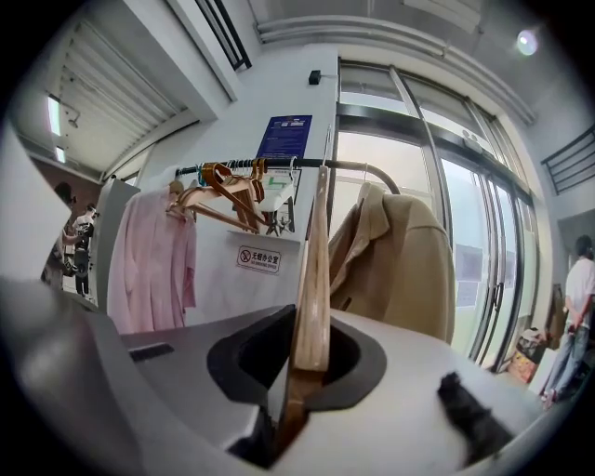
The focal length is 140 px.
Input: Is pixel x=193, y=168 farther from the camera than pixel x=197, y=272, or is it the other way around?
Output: pixel x=197, y=272
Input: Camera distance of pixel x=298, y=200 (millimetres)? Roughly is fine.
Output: 697 millimeters
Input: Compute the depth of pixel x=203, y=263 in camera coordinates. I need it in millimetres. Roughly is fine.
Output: 778 millimeters
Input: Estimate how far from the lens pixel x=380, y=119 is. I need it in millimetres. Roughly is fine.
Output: 1031 millimeters
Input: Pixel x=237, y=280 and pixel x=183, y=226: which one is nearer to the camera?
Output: pixel x=183, y=226
